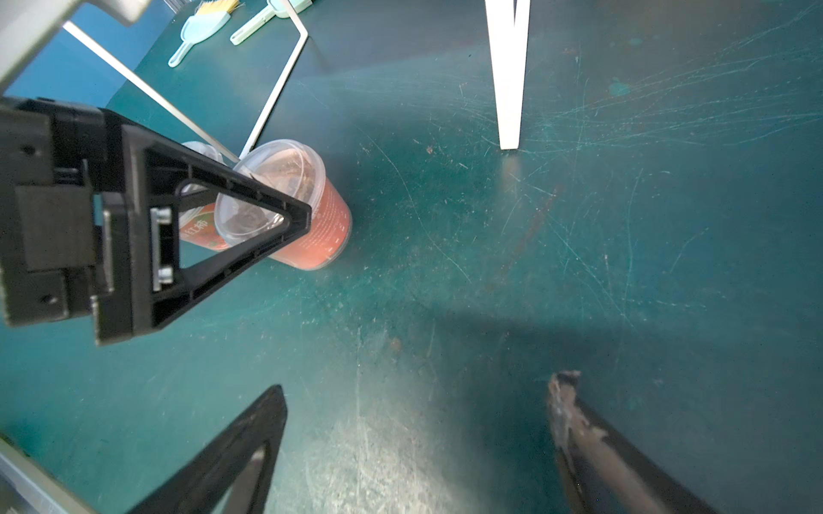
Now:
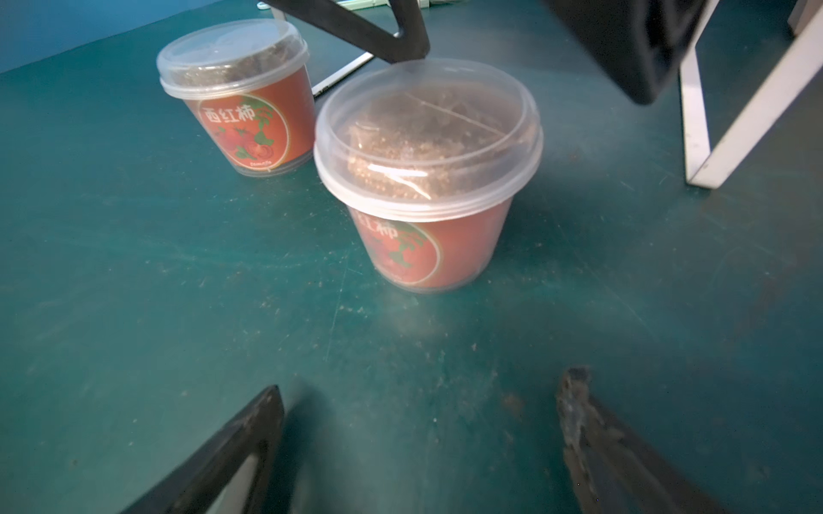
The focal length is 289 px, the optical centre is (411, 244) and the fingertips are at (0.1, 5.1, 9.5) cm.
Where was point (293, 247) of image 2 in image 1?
[267, 294]
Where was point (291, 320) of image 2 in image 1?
[280, 340]
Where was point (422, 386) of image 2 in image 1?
[351, 350]
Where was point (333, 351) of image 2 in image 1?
[304, 349]
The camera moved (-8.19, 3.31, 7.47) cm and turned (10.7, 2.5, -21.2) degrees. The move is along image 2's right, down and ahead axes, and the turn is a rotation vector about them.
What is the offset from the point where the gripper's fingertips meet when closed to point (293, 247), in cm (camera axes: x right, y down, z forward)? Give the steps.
Match in image 1: (267, 294)
Lens distortion: small
Without the rotation = (267, 294) rotated by (-10.7, -2.5, 21.2) degrees = (227, 290)
Shift in x = 227 - 293 = -66 px
Pixels from centre = 227 - 411 = -184 px
Depth = (focal length * move right - pixels from centre * move ahead) / shift = (289 * (-8.19) - (-184) * 7.47) / (-66) = (-2366.91 - (-1374.48)) / (-66) = -992.43 / (-66) = 15.0 cm
Right of the camera = (x - centre x) * depth / focal length = (293 - 411) * 15.0 / 289 = -6.1 cm
Down from the camera = (y - centre y) * depth / focal length = (247 - 244) * 15.0 / 289 = 0.2 cm
Offset = (right, down, depth) - fingertips = (-6.1, 0.2, 15.0) - (0.1, 5.1, 9.5) = (-6.2, -4.9, 5.5) cm
Is that point where the fingertips would close? no
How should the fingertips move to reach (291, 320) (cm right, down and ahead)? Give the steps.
Match in image 1: (280, 340)
Lens distortion: small
Without the rotation = (280, 340) rotated by (-10.7, -2.5, 21.2) degrees = (216, 343)
Shift in x = 216 - 291 = -75 px
Pixels from centre = 216 - 411 = -195 px
Depth = (focal length * move right - pixels from centre * move ahead) / shift = (289 * (-8.19) - (-195) * 7.47) / (-75) = (-2366.91 - (-1456.65)) / (-75) = -910.26 / (-75) = 12.1 cm
Right of the camera ≈ -5.0 cm
Down from the camera ≈ 3.0 cm
Offset = (right, down, depth) - fingertips = (-5.0, 3.0, 12.1) - (0.1, 5.1, 9.5) = (-5.1, -2.1, 2.6) cm
Is that point where the fingertips would close? no
